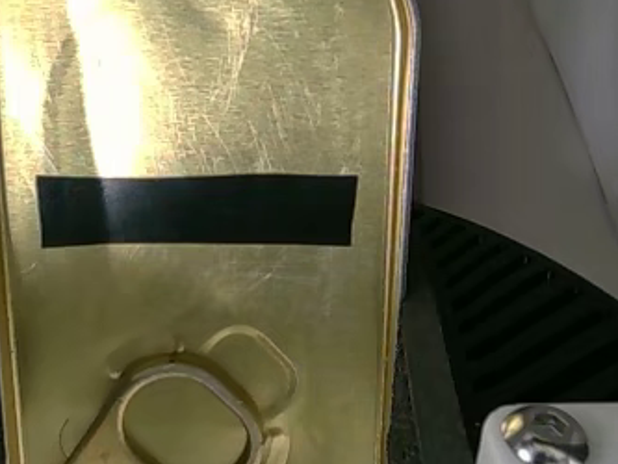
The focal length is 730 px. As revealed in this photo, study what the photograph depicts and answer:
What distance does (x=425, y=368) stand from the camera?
84 mm

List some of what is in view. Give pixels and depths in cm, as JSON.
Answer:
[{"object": "tin", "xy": [205, 101], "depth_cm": 8.9}]

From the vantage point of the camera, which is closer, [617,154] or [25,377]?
[25,377]

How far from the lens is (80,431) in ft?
0.319

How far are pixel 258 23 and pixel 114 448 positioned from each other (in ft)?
0.189

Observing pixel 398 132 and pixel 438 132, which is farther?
pixel 438 132

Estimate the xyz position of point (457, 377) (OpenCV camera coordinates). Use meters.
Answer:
(0.016, 0.016, 0.081)

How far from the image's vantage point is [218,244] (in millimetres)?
93

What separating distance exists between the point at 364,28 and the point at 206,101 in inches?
0.83

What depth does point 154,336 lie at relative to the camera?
95 mm

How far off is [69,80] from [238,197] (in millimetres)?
25

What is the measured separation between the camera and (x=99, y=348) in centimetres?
9.5

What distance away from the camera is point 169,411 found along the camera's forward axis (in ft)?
0.318

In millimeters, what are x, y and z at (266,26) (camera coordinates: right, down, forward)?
(-5, -25, 87)

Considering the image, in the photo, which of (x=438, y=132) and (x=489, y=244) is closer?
(x=489, y=244)

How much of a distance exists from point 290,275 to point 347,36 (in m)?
0.031

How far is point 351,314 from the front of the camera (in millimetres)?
96

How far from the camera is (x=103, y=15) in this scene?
8.5cm
